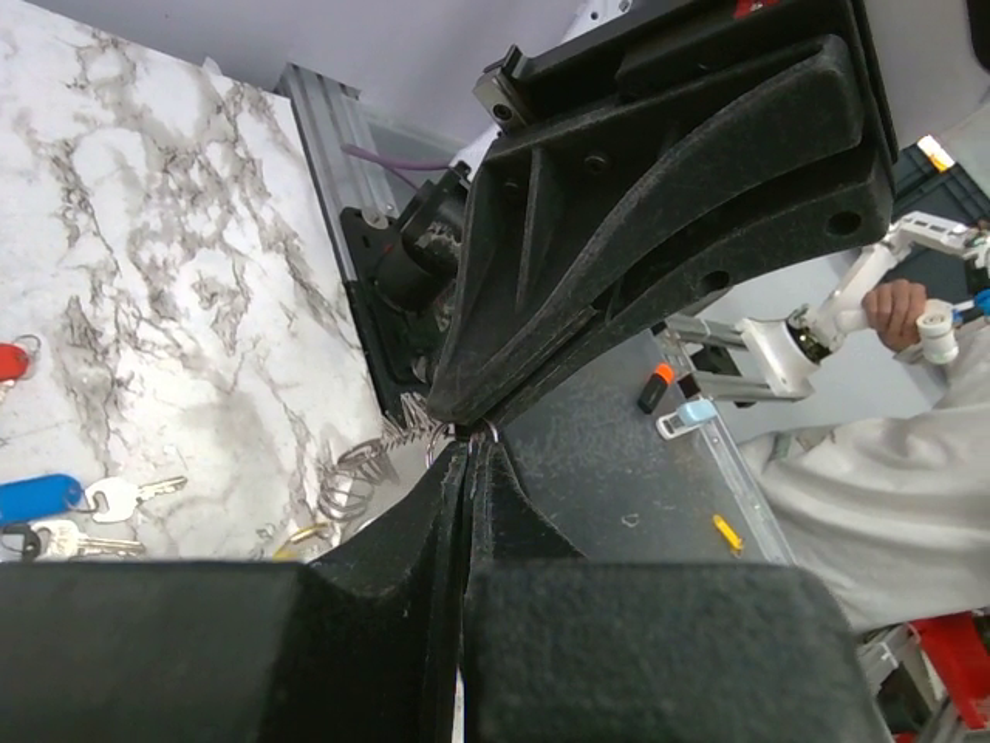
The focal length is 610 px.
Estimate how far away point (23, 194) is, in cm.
40.1
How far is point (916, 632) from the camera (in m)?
0.990
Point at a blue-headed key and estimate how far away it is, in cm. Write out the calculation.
Location: (39, 499)
Edge pixels: (36, 478), (43, 517)
Apparent span = sqrt((43 - 36)^2 + (517 - 478)^2) = 40 px
Actual span: about 2.2 cm
Depth = focal length * actual span / apparent span = 610 * 2.2 / 40 = 33.5 cm
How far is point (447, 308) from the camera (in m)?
0.595
